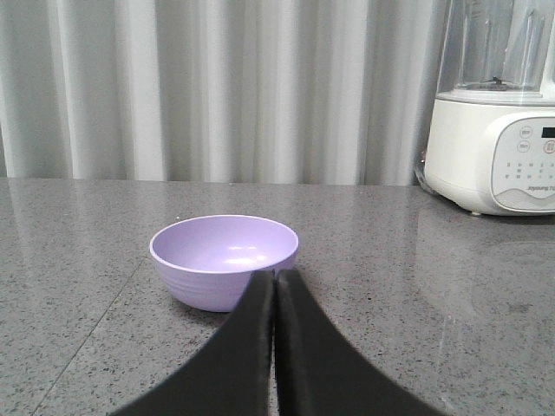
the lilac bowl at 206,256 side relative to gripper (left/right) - left
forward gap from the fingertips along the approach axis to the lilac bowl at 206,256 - 28.0 centimetres
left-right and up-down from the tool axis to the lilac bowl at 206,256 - left 6.7 centimetres and down 14.2 centimetres
